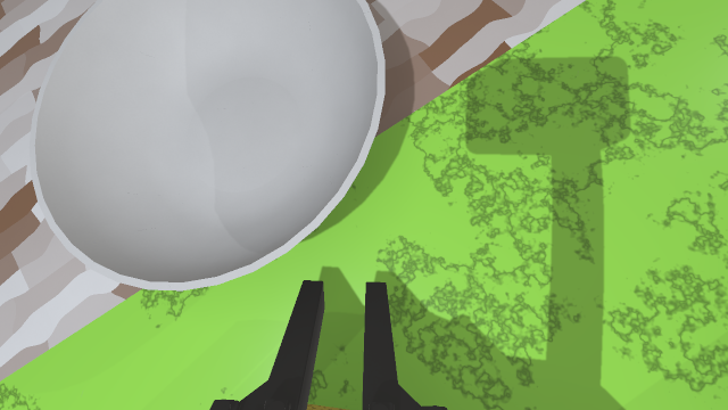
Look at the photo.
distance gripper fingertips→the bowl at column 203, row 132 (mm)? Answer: The gap is 120 mm.
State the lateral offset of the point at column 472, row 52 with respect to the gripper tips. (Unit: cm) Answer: From here, 6.3 cm right.
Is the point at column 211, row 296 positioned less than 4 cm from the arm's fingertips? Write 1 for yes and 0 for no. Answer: 0
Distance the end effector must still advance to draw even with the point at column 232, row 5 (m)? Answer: I'd say 0.093 m.
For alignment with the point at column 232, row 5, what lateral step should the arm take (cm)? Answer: My estimate is 6.4 cm left.
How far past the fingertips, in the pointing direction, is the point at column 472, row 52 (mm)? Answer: Something like 80 mm.
